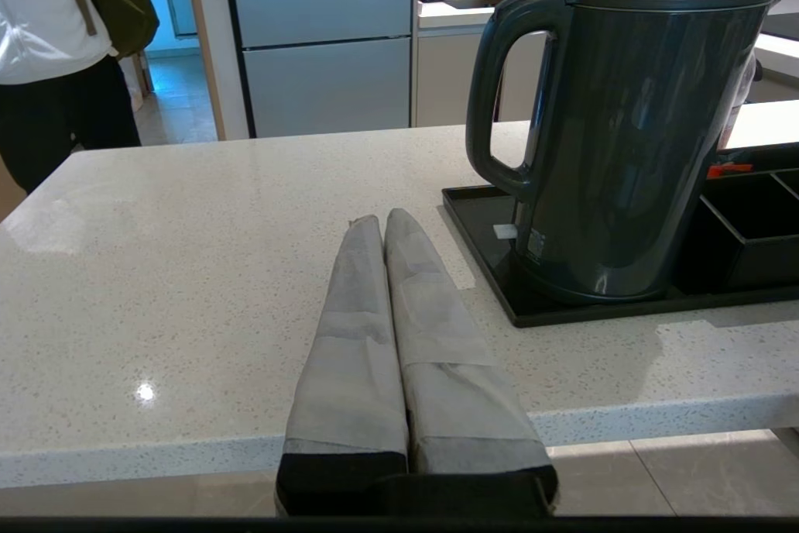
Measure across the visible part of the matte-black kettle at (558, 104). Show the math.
Actual size ≈ 18.8 cm
Edge pixels: (473, 73), (711, 160)
Size in the image = √((711 - 473)² + (160 - 73)²) = 253 px
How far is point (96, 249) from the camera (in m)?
0.57
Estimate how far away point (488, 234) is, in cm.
54.7
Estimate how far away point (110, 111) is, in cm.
158.8
